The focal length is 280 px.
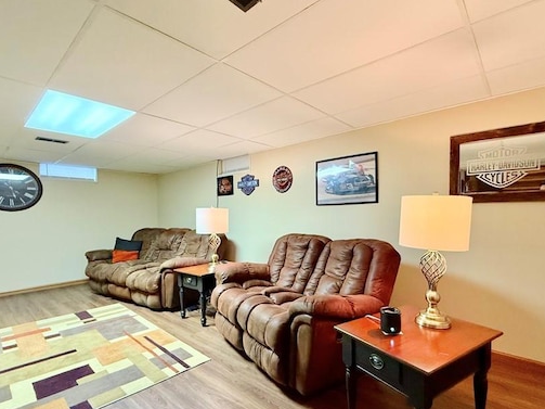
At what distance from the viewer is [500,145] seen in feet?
7.04

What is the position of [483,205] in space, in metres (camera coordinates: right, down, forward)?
(1.78, 0.01, 2.22)

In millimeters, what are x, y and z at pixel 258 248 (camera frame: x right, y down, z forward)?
(-187, 692, 4318)

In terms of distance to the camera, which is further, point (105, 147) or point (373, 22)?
point (105, 147)

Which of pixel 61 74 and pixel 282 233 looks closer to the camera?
pixel 61 74

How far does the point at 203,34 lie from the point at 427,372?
6.34 feet

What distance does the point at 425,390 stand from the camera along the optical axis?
3.72ft

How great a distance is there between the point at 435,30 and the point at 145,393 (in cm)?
293

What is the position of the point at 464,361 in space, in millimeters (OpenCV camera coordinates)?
(996, 816, 1321)

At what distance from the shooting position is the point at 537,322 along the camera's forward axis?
6.26ft

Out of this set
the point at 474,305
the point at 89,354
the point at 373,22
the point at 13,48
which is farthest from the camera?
the point at 89,354

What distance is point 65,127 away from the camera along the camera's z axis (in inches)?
136

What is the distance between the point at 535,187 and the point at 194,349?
10.5 ft

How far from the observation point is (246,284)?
3.04 meters

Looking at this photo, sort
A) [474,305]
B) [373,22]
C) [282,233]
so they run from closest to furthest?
[373,22], [474,305], [282,233]

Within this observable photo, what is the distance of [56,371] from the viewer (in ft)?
8.11

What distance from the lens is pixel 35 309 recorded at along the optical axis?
4244mm

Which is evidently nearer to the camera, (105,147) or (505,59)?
(505,59)

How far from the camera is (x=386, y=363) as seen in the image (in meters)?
1.31

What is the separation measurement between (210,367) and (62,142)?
3374 millimetres

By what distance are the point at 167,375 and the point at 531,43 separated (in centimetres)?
331

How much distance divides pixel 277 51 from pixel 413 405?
77.7 inches

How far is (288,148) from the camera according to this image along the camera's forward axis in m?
3.92
